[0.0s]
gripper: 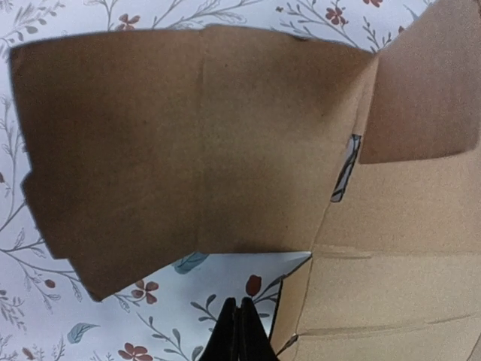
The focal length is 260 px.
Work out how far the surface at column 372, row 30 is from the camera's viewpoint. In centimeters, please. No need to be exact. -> ~12 cm
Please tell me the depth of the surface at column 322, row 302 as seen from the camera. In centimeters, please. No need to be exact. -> ~12 cm
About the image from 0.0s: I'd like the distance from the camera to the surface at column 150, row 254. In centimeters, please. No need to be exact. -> ~10 cm
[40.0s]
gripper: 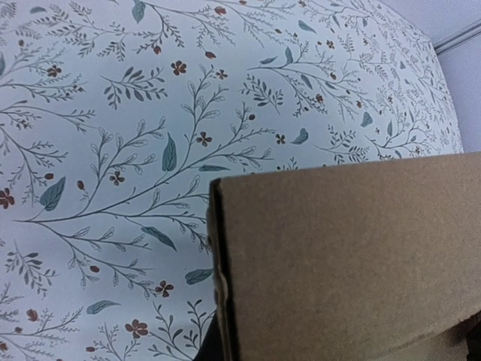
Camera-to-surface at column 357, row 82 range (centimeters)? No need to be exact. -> ~34 cm
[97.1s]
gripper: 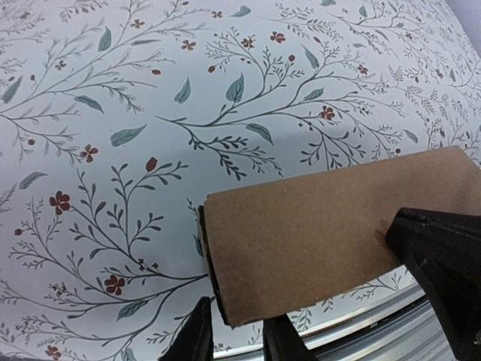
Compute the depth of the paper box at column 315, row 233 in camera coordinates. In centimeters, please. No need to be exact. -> ~9 cm
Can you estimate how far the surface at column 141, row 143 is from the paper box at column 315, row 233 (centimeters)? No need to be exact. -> ~15 cm
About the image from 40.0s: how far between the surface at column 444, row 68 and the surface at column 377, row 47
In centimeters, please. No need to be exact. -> ~44 cm
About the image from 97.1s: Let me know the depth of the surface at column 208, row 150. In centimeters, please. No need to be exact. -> ~20 cm
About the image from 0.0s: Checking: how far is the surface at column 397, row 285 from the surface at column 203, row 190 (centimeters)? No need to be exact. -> ~12 cm
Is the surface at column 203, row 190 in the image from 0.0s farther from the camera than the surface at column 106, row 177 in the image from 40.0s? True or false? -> false
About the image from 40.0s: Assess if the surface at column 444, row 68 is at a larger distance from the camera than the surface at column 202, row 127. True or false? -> true
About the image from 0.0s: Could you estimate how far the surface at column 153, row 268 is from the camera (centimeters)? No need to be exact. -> ~11 cm
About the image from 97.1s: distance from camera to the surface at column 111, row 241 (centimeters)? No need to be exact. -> ~17 cm
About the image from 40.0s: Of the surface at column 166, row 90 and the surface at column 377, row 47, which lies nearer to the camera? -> the surface at column 166, row 90
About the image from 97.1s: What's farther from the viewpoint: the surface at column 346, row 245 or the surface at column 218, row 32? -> the surface at column 218, row 32
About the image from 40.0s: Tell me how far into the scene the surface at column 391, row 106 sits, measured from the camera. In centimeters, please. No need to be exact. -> ~37 cm
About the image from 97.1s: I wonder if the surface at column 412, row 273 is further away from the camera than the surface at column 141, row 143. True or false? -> false
